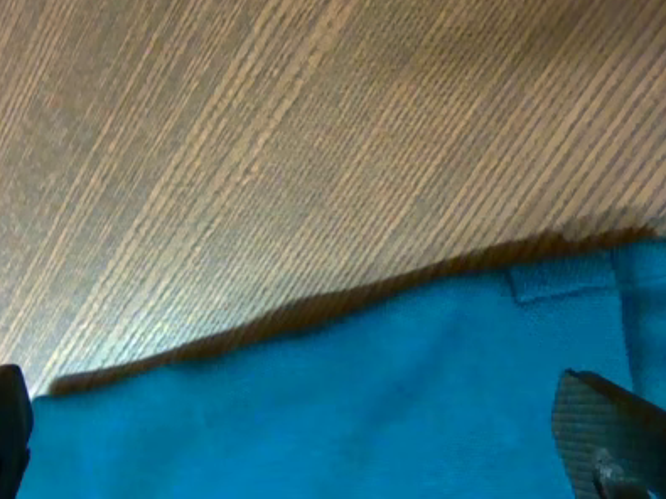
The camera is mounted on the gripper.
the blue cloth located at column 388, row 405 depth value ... 17.5 cm
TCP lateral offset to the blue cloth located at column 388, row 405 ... right by 2.7 cm
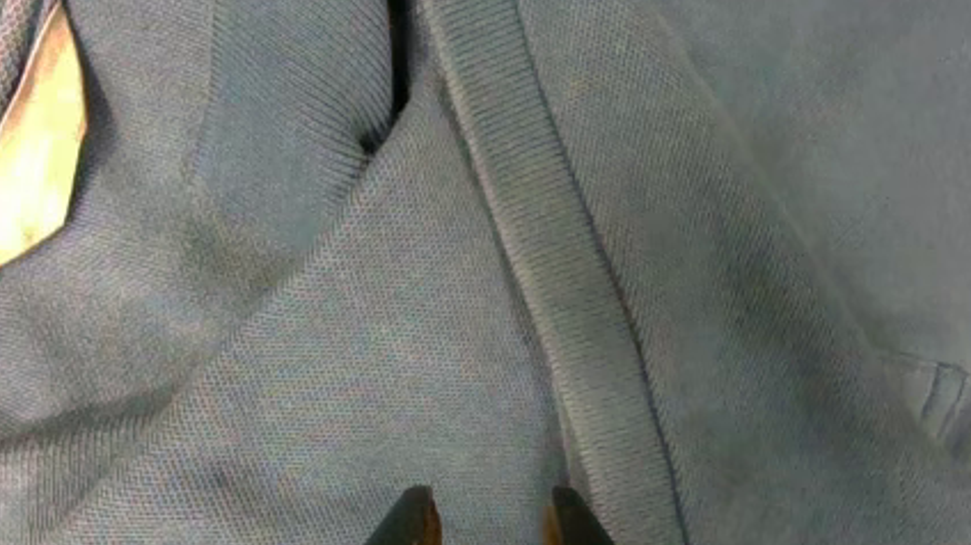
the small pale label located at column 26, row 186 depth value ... 13.4 cm
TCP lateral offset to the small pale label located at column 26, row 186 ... left by 8.5 cm
